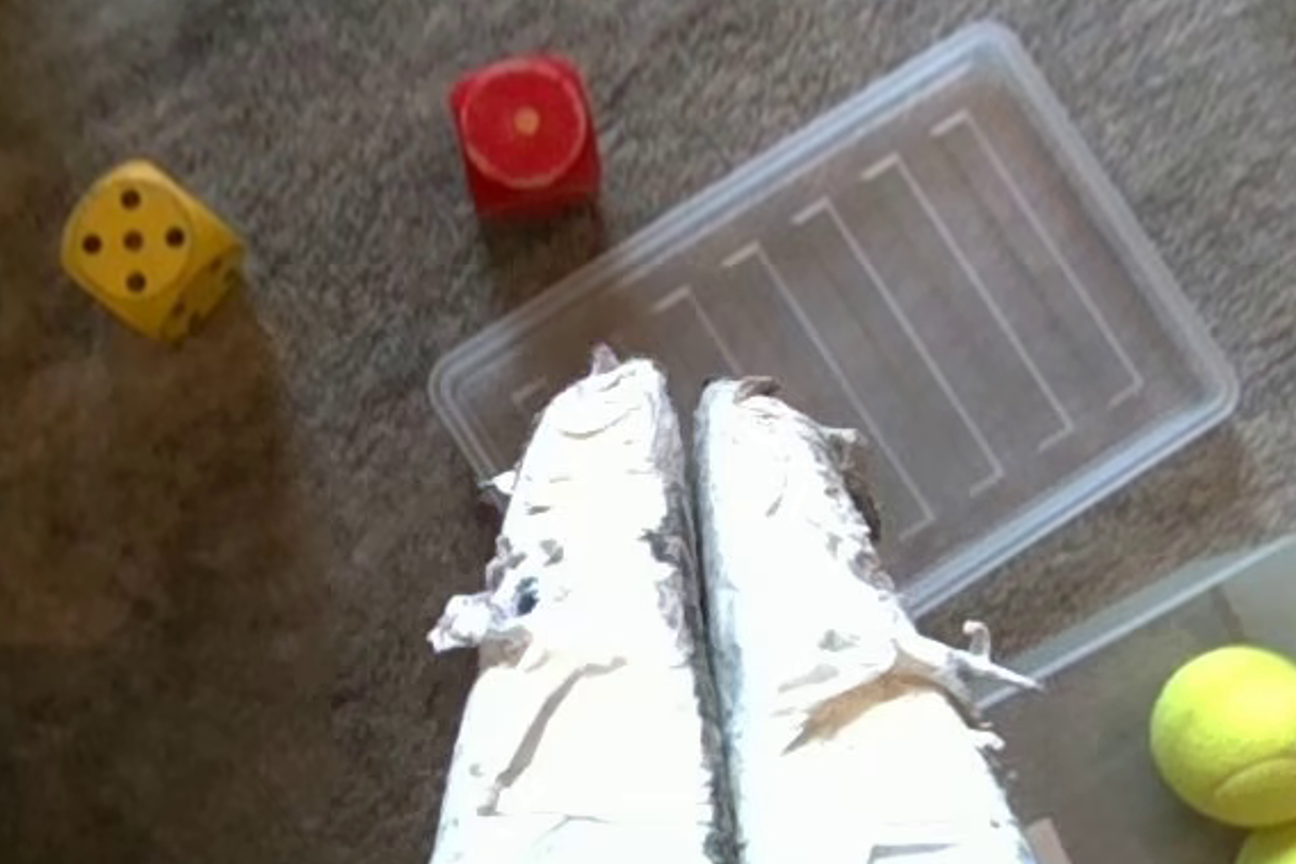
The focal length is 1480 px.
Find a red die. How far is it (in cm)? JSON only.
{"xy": [525, 135], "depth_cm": 54.0}
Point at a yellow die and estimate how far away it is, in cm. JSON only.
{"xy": [149, 249], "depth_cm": 53.8}
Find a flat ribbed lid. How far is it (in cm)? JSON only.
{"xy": [849, 297], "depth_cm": 58.1}
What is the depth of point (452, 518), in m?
0.585
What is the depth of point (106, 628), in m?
0.585
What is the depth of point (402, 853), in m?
0.581
